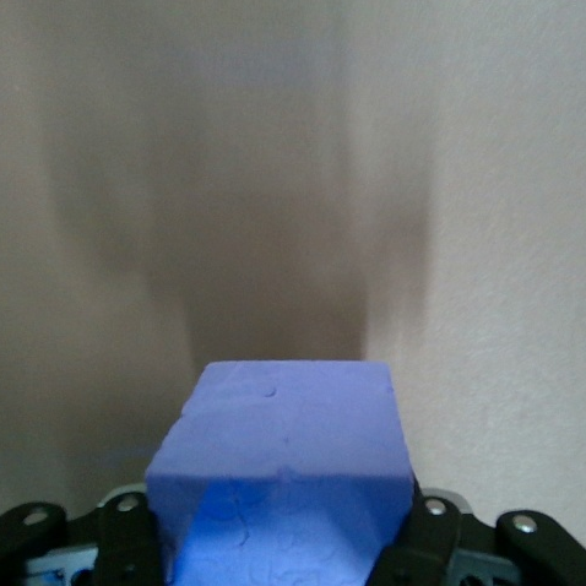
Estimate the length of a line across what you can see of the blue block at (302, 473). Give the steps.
Physical size ≈ 6.0 cm
Edges: (147, 473), (412, 473)
Apparent size = 412 − 147 = 265 px
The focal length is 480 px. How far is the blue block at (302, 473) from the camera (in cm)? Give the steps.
Depth = focal length × physical size ÷ apparent size = 480 × 6.0 ÷ 265 = 10.9 cm
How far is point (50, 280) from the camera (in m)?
0.200
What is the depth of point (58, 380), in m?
0.214
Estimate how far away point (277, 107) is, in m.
0.170
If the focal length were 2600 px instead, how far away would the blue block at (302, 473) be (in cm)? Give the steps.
Depth = focal length × physical size ÷ apparent size = 2600 × 6.0 ÷ 265 = 58.9 cm
